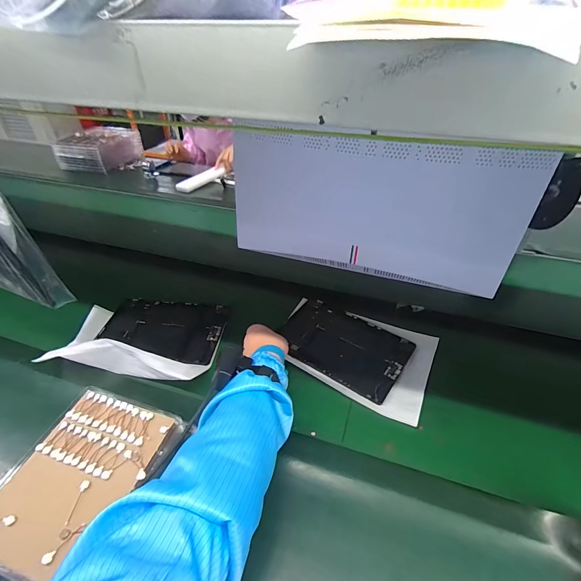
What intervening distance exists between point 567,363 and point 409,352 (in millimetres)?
378

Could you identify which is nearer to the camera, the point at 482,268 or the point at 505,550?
the point at 505,550

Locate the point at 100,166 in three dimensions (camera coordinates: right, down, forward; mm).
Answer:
(-711, -458, 1253)

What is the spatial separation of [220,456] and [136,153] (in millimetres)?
1401

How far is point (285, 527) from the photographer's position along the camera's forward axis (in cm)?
37.9

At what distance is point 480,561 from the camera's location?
35.4 centimetres

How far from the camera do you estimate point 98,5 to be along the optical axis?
0.687 feet

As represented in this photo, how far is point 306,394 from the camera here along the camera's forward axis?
522 millimetres

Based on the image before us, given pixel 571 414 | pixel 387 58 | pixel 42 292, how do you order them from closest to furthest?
pixel 387 58, pixel 42 292, pixel 571 414

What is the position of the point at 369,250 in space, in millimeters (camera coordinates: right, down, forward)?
(143, -70, 596)

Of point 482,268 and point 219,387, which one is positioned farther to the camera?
point 482,268

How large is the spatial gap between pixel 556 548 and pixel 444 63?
1.668ft

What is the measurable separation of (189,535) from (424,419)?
0.385m

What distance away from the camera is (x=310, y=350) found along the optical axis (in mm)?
604

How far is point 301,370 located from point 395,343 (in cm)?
19.2

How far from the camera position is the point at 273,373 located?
449 mm

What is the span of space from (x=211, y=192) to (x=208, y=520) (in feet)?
3.711

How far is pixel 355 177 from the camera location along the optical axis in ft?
1.814

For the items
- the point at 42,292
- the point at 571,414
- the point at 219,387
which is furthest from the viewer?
the point at 571,414

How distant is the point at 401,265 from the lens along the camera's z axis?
0.589 m

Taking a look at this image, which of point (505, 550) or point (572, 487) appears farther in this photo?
point (572, 487)

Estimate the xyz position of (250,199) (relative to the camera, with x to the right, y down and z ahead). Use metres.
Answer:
(-0.073, -0.165, 0.614)

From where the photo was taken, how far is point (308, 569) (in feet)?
1.163
